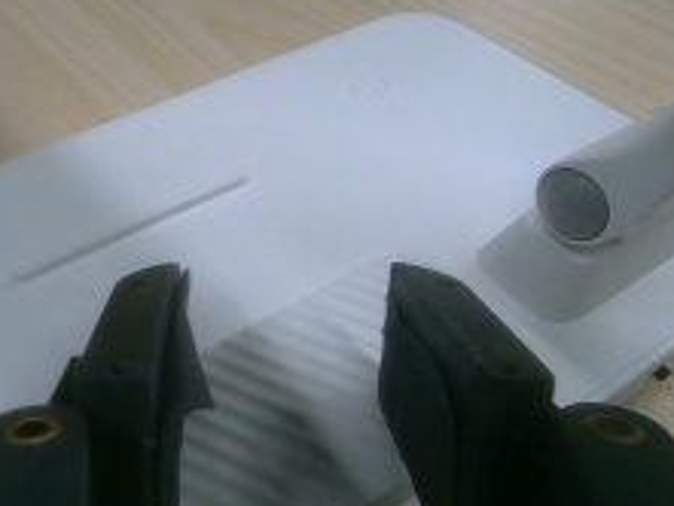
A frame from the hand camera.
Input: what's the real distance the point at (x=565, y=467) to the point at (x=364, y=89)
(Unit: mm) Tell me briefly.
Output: From the point at (x=565, y=467) to the point at (x=364, y=89) it is 133 millimetres.
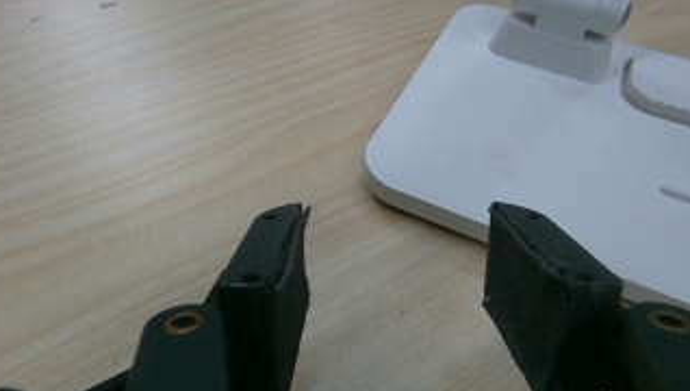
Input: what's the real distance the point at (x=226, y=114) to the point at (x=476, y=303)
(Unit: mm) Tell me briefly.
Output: From the point at (x=226, y=114) to the point at (x=476, y=303) it is 115 millimetres.
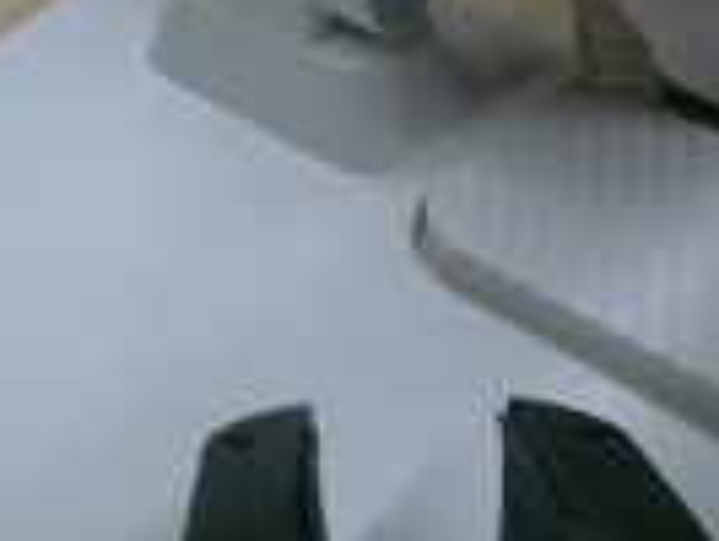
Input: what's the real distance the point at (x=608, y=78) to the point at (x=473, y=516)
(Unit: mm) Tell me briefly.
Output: From the point at (x=608, y=78) to the point at (x=473, y=516) it is 66 millimetres.
